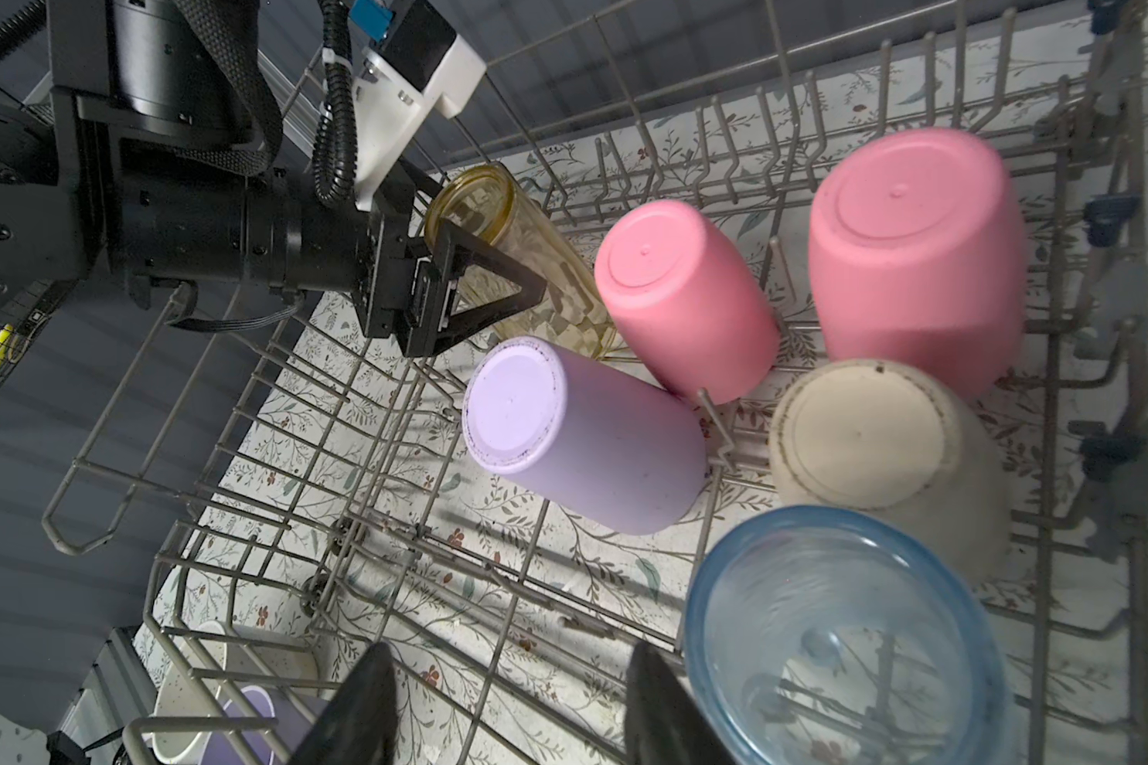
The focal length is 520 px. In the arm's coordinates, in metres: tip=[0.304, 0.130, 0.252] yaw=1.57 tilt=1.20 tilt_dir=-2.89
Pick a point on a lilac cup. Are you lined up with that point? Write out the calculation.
Lilac cup: at (575, 430)
Where the gripper would land if lowered vertically: (774, 746)
Gap right in the picture ~ -0.020 m
Gap up in the picture ~ 0.098 m
Picture right, in the arm's axes = (cos(yaw), sin(yaw)) = (cos(1.57), sin(1.57)) = (0.001, 1.000)
Picture up, in the arm's axes = (-sin(yaw), cos(yaw)) = (-1.000, 0.001)
Move = gap right * picture right + gap up * picture up = -0.020 * (0.001, 1.000) + 0.098 * (-1.000, 0.001) = (-0.098, -0.020) m
New position = tip + move = (0.304, 0.130) + (-0.098, -0.020) = (0.206, 0.110) m
Length of the move = sqrt((-0.098)**2 + (-0.020)**2) = 0.100 m
Lined up (within 0.02 m)? 0.100 >= 0.02, so no
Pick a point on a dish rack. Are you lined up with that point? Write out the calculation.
Dish rack: at (499, 723)
Where the gripper would land if lowered vertically: (774, 746)
Gap right in the picture ~ -0.167 m
Gap up in the picture ~ 0.020 m
Picture right, in the arm's axes = (cos(yaw), sin(yaw)) = (cos(1.57), sin(1.57)) = (0.001, 1.000)
Picture up, in the arm's axes = (-sin(yaw), cos(yaw)) = (-1.000, 0.001)
Move = gap right * picture right + gap up * picture up = -0.167 * (0.001, 1.000) + 0.020 * (-1.000, 0.001) = (-0.020, -0.167) m
New position = tip + move = (0.304, 0.130) + (-0.020, -0.167) = (0.284, -0.037) m
Length of the move = sqrt((-0.020)**2 + (-0.167)**2) = 0.168 m
Lined up (within 0.02 m)? 0.168 >= 0.02, so no
